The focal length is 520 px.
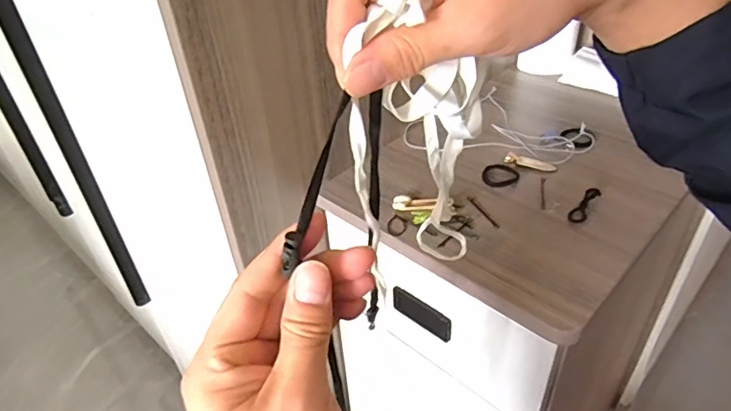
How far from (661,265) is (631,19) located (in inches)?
29.04

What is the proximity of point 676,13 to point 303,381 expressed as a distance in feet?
0.840

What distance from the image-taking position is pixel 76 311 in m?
1.414

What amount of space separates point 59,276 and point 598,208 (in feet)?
4.960

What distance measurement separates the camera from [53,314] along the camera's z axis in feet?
4.597

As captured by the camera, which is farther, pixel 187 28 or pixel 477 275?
pixel 477 275

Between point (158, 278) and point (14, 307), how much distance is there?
0.730 m

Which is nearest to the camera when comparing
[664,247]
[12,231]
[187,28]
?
[187,28]

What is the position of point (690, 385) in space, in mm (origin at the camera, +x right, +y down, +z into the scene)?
(704, 390, 1132)

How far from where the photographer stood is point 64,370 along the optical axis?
1.274m

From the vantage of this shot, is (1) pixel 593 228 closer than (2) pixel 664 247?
Yes

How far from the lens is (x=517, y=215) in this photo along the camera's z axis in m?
0.515

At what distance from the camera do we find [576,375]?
1002 millimetres

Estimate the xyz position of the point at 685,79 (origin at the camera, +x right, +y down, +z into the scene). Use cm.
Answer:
(17.4, -6.9, 28.4)

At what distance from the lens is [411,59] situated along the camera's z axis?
25.0 centimetres

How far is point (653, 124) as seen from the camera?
32.0 cm

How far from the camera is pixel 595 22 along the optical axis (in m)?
0.284

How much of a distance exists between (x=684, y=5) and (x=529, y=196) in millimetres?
292

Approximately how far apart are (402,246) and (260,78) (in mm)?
201

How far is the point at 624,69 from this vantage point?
302 mm

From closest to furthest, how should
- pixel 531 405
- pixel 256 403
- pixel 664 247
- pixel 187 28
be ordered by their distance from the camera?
1. pixel 256 403
2. pixel 187 28
3. pixel 531 405
4. pixel 664 247

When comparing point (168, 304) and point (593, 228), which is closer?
point (593, 228)

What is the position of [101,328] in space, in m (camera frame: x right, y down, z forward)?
(-0.695, 0.323, 1.373)
